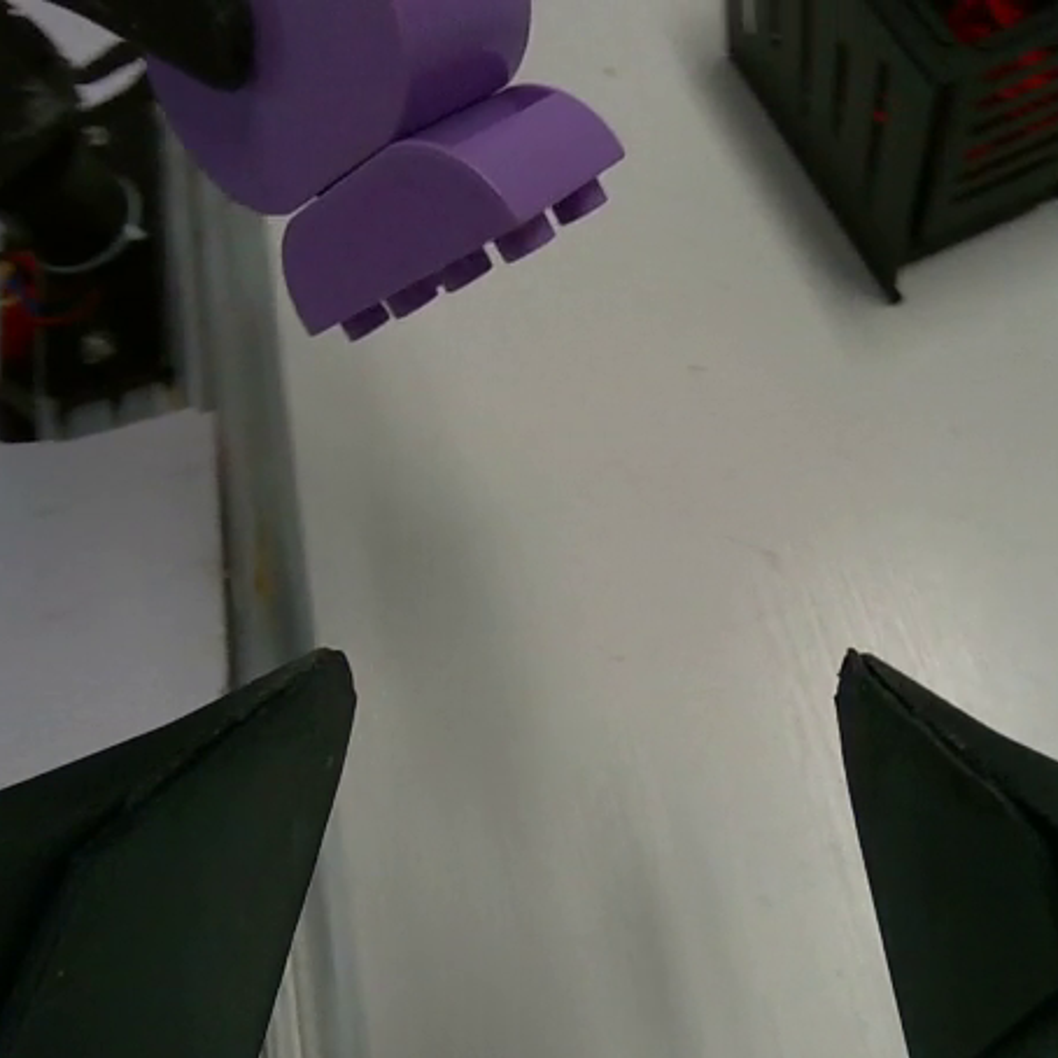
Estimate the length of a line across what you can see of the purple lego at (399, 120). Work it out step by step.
True span ~ 5.4 cm
Edge pixels: (259, 208), (526, 42)
Span in the image = sqrt((526 - 259)**2 + (208 - 42)**2) = 314 px
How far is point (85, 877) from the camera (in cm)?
7.7
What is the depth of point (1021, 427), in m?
0.405
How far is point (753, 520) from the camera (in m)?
0.409
